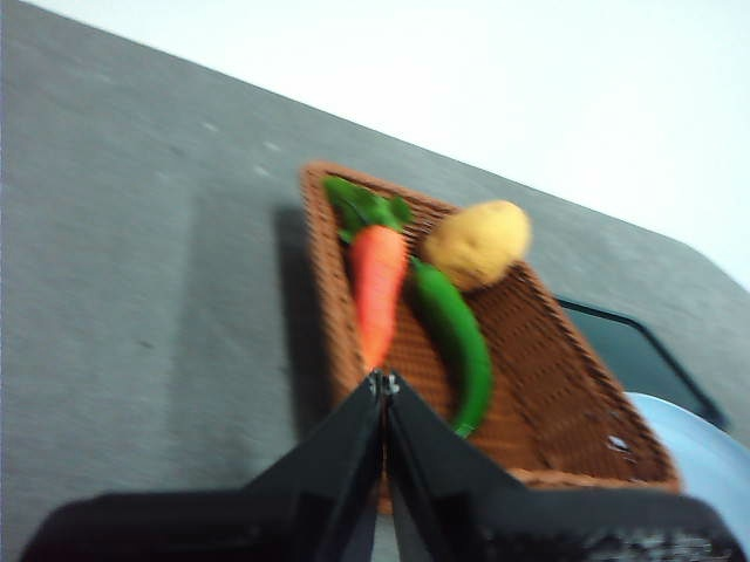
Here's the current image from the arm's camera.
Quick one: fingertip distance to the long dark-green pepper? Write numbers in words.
twenty-two centimetres
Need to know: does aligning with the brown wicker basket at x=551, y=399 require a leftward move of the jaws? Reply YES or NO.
NO
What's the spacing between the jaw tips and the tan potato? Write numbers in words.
twenty-nine centimetres
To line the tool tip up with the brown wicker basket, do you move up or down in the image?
down
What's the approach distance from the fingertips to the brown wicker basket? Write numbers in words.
nineteen centimetres
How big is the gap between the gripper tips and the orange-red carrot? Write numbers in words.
twenty-two centimetres
